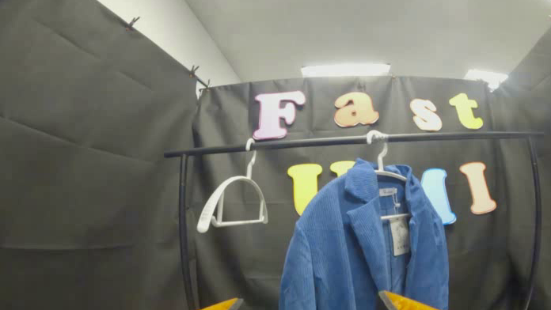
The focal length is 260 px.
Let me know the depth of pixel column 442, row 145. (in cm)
107.5
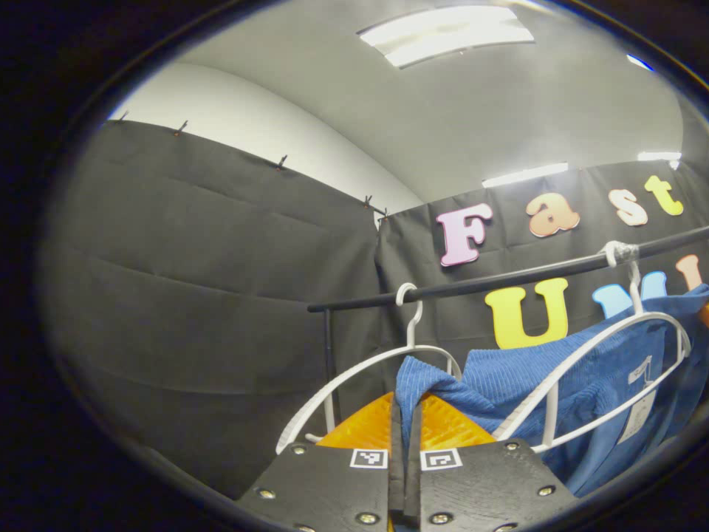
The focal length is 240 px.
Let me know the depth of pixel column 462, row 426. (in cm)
7.8
